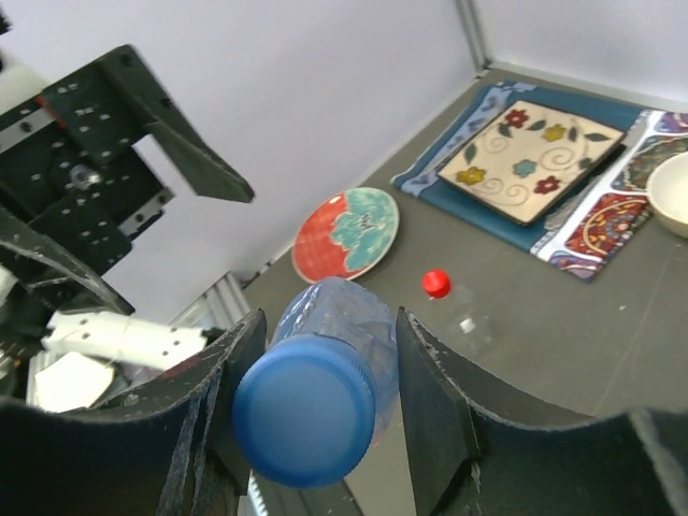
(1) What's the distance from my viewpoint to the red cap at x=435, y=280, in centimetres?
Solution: 45.7 centimetres
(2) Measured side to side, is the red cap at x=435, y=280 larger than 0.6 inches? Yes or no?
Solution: yes
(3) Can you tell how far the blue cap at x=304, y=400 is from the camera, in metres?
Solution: 0.094 metres
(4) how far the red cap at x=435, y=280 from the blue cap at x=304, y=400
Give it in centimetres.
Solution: 37.9 centimetres
